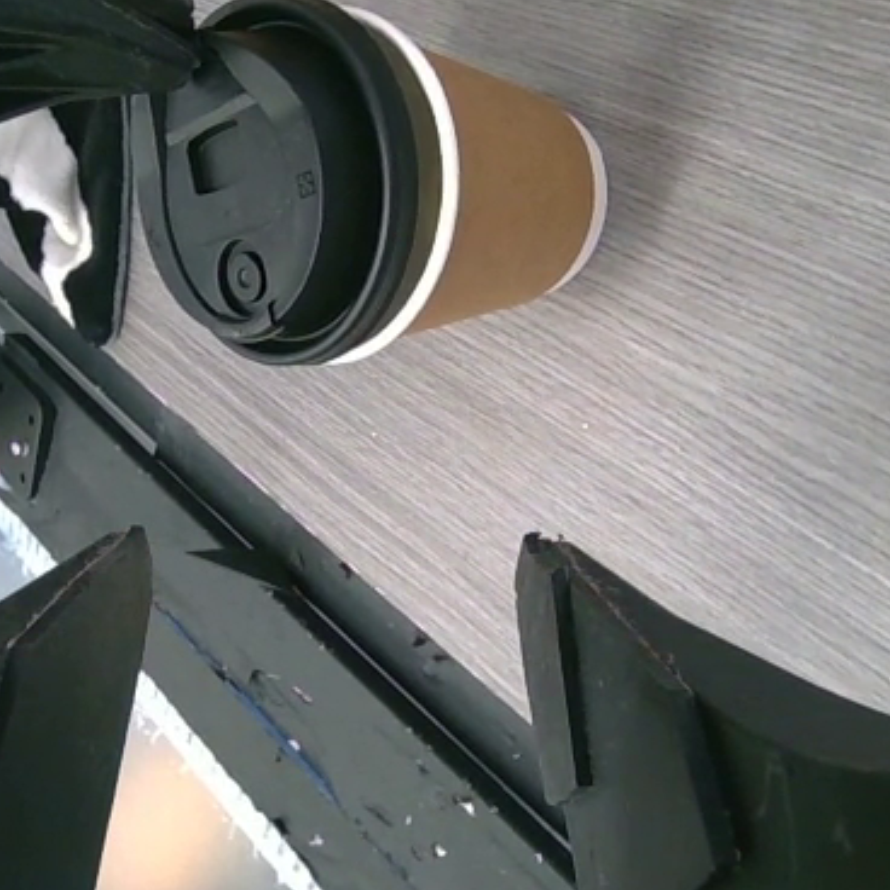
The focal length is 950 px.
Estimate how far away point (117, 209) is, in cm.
45.7
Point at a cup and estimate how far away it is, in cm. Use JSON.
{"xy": [351, 192], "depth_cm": 20.7}
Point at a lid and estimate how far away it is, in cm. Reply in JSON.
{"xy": [276, 165], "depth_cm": 21.1}
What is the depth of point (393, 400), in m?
0.357
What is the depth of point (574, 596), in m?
0.120
